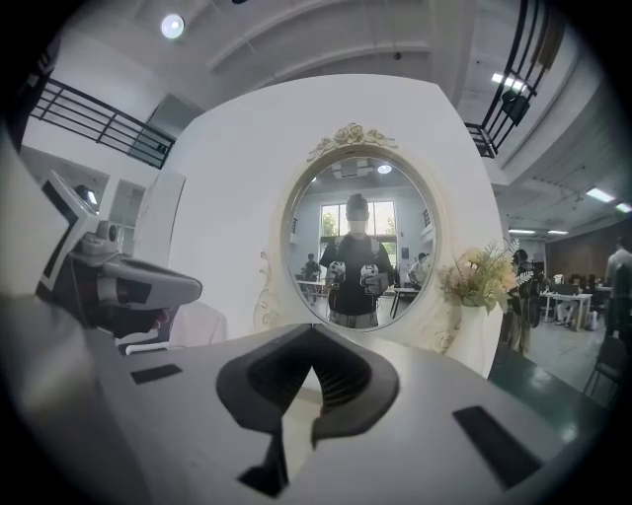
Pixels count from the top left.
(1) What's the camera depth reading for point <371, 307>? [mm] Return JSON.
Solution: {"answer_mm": 391}
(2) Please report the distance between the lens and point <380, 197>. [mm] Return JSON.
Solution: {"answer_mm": 424}
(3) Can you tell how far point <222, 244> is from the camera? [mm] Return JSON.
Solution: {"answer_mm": 590}
